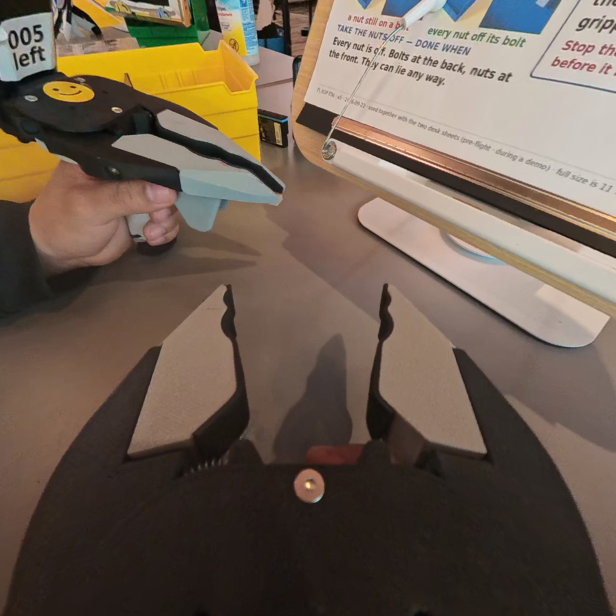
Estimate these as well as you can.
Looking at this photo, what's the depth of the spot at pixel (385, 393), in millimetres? 73mm
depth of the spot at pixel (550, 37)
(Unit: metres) 0.117m
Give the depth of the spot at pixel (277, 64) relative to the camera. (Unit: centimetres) 66.6cm
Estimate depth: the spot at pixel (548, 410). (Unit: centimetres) 16.3cm
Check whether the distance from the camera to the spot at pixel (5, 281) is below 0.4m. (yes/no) yes
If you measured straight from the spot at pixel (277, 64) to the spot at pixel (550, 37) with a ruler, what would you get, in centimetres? 76.9cm
